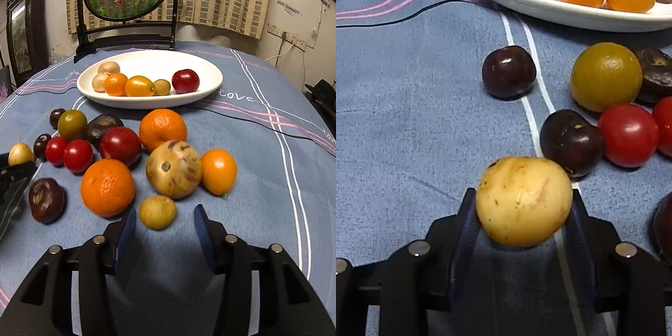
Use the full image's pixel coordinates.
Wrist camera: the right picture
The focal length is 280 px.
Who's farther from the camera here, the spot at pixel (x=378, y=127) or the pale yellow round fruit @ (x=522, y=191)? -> spot at pixel (x=378, y=127)
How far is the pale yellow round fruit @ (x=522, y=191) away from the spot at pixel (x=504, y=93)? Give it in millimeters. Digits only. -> 75
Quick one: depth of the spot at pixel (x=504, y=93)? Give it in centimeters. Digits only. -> 15.4
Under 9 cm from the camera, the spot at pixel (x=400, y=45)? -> No
